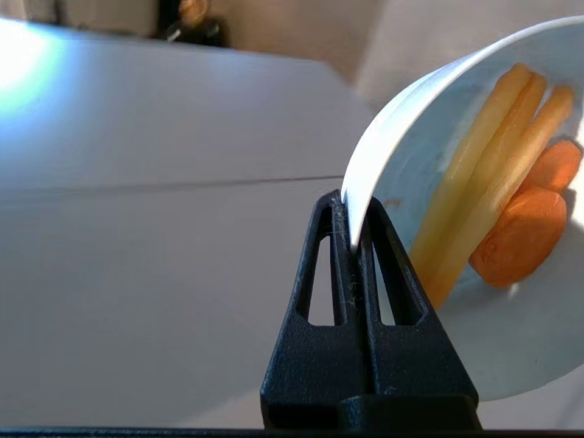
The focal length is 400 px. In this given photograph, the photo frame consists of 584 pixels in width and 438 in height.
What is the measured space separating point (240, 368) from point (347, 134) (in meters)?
0.374

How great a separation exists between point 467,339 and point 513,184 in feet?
0.258

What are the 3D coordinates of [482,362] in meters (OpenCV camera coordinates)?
(0.084, 0.063, 0.167)

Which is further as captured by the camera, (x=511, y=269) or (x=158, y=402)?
(x=158, y=402)

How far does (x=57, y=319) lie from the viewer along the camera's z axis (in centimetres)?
24.8

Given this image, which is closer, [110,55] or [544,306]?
[544,306]

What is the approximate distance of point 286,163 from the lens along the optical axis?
0.449 metres

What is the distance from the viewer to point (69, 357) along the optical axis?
23.5 centimetres

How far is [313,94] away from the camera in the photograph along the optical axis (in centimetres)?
59.7

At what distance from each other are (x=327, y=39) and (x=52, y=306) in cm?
80.7

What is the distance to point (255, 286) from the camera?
1.035 feet

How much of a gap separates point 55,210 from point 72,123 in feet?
0.383

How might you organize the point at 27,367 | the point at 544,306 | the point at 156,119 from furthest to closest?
the point at 156,119
the point at 27,367
the point at 544,306

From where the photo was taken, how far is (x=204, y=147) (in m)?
0.418

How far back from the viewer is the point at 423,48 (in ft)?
2.168

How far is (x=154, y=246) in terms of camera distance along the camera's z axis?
1.018 feet

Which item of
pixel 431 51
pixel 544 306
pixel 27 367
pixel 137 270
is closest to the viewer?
pixel 544 306

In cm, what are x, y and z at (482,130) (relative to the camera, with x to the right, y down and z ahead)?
(6.7, -3.1, 13.6)

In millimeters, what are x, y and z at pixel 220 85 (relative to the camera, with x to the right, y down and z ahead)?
(-92, -174, 523)

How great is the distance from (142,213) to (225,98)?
9.06 inches

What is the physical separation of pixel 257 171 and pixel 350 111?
0.811ft

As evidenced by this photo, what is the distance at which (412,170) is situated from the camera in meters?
0.161
